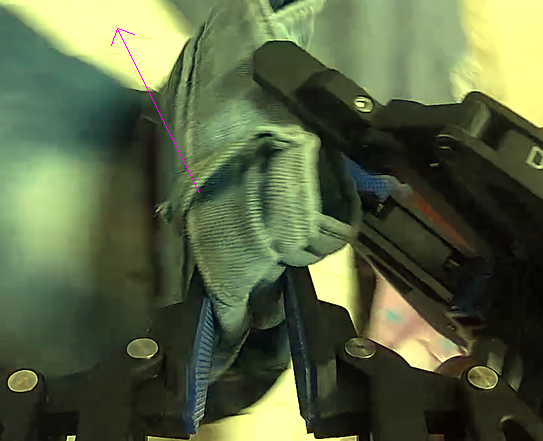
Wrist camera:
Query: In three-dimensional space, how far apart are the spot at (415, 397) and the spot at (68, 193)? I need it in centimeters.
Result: 21.4
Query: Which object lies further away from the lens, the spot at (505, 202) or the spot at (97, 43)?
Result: spot at (97, 43)
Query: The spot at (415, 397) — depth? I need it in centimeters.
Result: 7.0
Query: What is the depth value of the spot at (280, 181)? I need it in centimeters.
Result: 10.6
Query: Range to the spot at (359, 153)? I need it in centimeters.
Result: 10.7
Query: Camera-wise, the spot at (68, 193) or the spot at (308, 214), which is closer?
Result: spot at (308, 214)
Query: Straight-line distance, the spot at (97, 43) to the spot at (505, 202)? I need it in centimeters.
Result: 28.4
